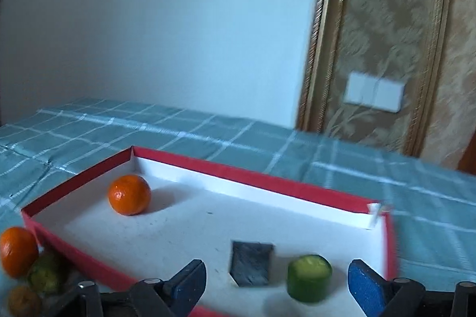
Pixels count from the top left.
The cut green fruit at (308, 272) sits 20.7 cm from the camera.
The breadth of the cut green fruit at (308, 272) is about 3.0 cm.
